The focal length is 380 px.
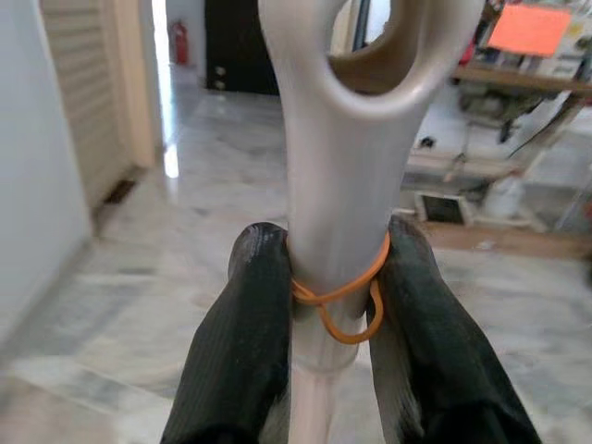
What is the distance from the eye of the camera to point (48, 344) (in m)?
1.005

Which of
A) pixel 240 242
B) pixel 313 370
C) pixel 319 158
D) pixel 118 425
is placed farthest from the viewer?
pixel 118 425

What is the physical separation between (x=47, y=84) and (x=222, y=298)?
4.010ft

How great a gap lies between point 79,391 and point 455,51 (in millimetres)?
1116

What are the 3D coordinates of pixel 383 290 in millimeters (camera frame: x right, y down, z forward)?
(16, 14, 73)

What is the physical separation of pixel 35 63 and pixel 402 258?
3.951ft

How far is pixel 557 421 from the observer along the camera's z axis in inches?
39.75

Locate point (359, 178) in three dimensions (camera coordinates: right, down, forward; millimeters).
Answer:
(10, -7, 63)

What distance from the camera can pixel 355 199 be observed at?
65mm

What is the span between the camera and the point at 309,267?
0.250 feet

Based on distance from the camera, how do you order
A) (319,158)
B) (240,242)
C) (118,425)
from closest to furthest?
(319,158) → (240,242) → (118,425)

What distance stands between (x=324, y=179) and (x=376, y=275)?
0.026 meters

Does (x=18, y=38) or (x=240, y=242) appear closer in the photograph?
(x=240, y=242)

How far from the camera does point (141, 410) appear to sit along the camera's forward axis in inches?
35.24

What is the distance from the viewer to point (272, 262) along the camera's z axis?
0.237ft

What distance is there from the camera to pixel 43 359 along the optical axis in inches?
38.19

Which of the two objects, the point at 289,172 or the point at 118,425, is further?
the point at 118,425

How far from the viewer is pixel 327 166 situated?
0.063 meters

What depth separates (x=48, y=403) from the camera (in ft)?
2.915

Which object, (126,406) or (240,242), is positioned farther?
(126,406)

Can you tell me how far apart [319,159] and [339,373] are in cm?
7.7

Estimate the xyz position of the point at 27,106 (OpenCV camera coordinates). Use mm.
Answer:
(-686, -286, 944)

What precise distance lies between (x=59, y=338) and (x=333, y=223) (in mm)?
1207
